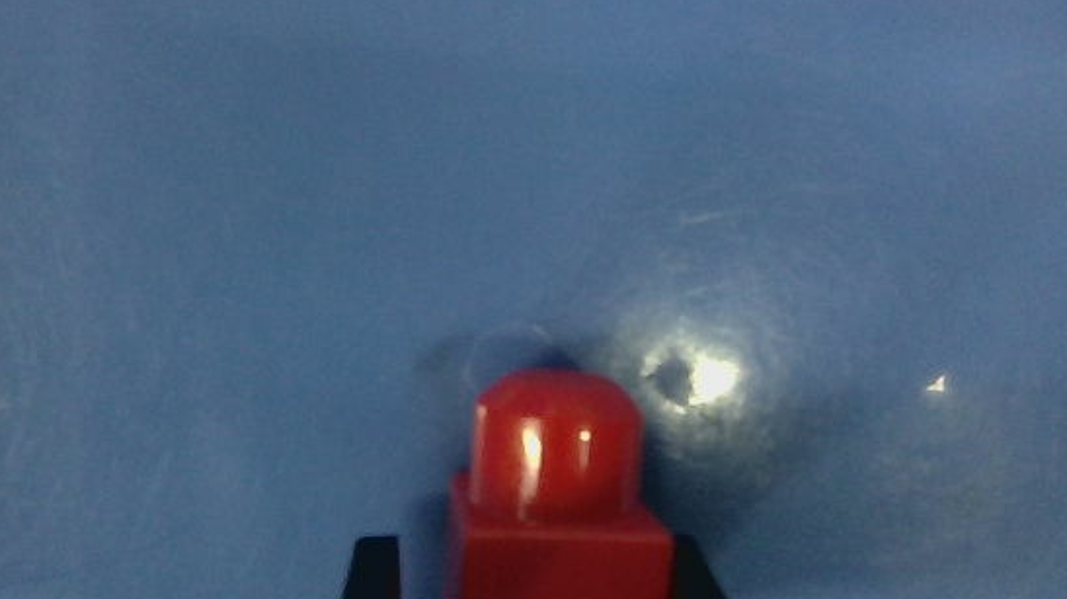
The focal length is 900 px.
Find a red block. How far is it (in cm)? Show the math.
Pixel: (560, 570)
Opposite edges: (455, 546), (671, 546)
Size in pixels = 671 - 455 = 216 px
True size ~ 3.2 cm
Depth = focal length * true size / size in pixels = 900 * 3.2 / 216 = 13.3 cm
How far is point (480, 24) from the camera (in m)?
0.158
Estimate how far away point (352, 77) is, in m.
0.157
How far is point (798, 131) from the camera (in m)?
0.164
